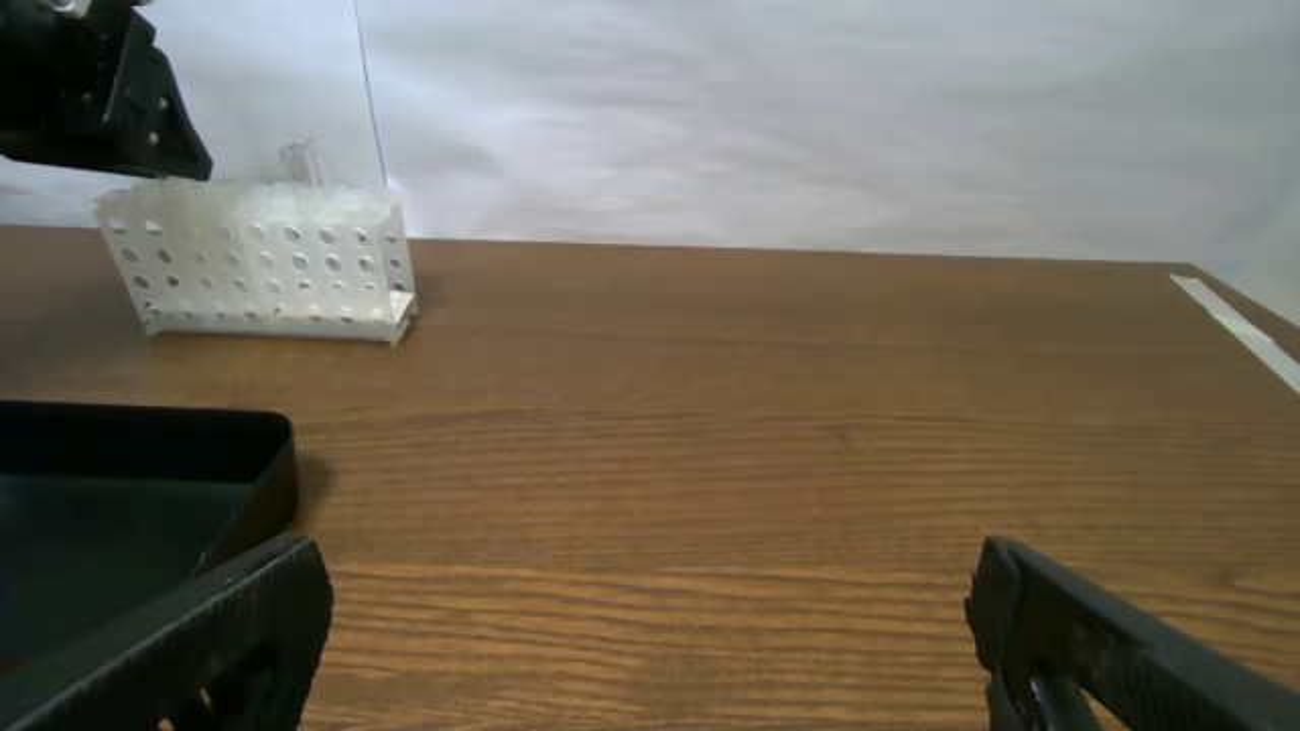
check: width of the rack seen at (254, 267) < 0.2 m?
yes
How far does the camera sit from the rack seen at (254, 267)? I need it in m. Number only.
0.433
